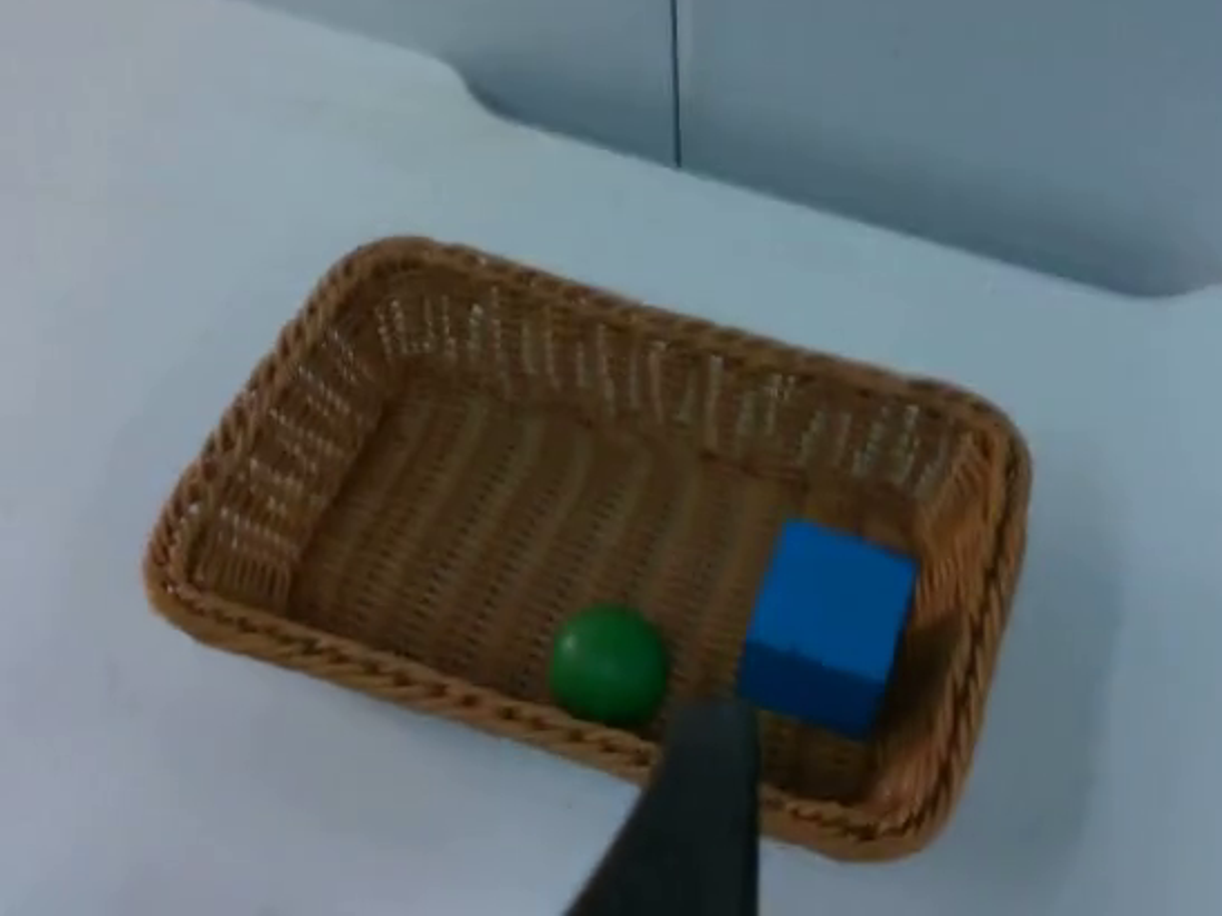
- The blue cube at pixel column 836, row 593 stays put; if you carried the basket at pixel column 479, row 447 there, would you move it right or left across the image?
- Right
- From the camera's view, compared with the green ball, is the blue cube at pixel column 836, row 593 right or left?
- Right
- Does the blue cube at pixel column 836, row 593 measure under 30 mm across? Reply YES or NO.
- NO
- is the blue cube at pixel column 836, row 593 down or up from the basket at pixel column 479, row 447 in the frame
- Down
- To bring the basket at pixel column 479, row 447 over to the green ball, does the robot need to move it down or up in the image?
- Down
